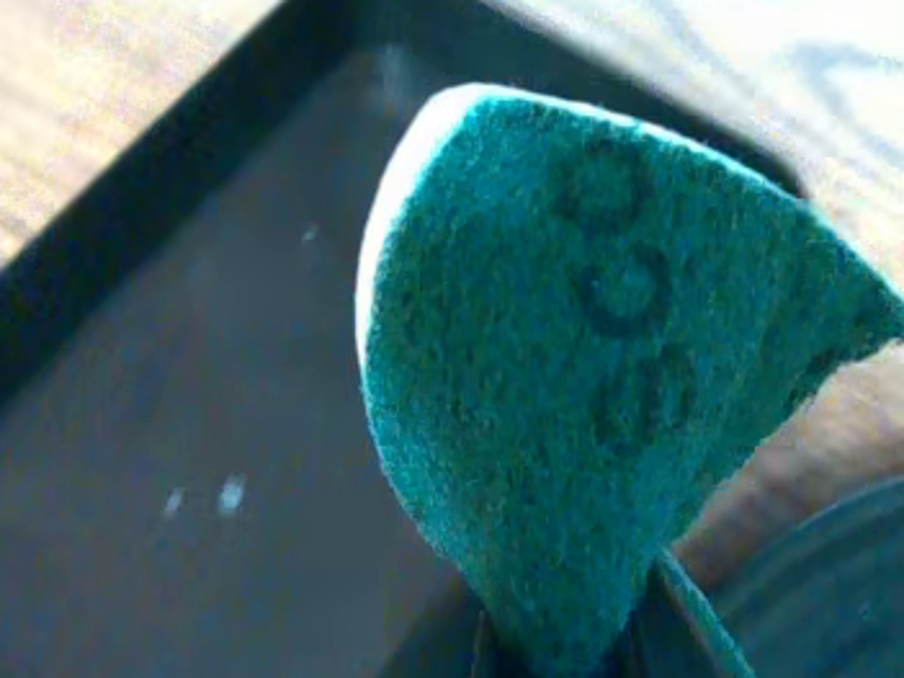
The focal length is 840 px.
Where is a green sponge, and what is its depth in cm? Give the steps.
Pixel: (614, 305)
Edges: (405, 505), (723, 157)
Size in pixels = √((723 − 405)² + (505 − 157)²) = 471 px
Physical size ≈ 4.1 cm
Distance = focal length × physical size ÷ size in pixels = 840 × 4.1 ÷ 471 = 7.3 cm
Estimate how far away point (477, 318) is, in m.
0.070
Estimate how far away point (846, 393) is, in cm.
29.3
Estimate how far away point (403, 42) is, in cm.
31.3
